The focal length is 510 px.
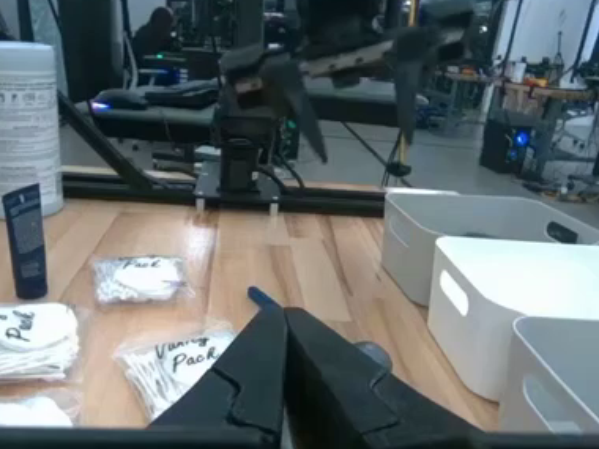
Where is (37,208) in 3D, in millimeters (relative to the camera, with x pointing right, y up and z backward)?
(-232, 14, -428)

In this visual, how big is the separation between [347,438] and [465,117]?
547.9 centimetres

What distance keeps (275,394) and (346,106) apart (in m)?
1.055

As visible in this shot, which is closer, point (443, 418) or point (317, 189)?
point (443, 418)

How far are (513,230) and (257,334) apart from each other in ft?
1.960

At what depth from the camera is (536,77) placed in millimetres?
4639

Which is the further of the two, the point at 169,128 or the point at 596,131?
the point at 596,131

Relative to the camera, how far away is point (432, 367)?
0.419 meters

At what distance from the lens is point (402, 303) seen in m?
0.522

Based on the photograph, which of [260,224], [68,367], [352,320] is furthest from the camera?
[260,224]

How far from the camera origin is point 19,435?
3.1cm

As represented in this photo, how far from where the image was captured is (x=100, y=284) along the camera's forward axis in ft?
1.500

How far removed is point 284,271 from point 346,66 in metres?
0.241

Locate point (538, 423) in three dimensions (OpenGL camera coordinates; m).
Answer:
(0.133, -0.111, -0.297)

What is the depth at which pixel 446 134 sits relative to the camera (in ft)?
17.494

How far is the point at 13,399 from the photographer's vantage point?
31.1 cm

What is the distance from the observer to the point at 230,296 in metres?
0.487

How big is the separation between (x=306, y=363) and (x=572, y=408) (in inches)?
9.50

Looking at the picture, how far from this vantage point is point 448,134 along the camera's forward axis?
17.489 feet

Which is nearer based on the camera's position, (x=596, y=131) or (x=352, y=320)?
(x=352, y=320)

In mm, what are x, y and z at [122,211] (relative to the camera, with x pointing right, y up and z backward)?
(-244, 17, -678)

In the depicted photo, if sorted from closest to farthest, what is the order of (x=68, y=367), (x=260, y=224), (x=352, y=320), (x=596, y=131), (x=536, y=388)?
(x=536, y=388), (x=68, y=367), (x=352, y=320), (x=260, y=224), (x=596, y=131)

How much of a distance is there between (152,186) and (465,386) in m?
0.504
